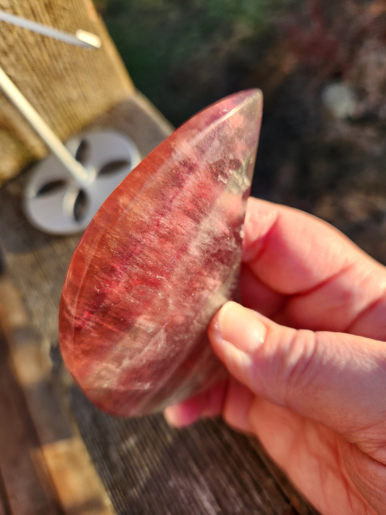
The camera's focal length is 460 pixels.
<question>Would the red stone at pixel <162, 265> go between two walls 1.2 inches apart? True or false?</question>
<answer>False.</answer>
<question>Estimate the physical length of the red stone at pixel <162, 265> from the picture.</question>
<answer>3.5 inches.</answer>
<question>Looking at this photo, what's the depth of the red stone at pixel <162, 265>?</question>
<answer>4.6 inches.</answer>
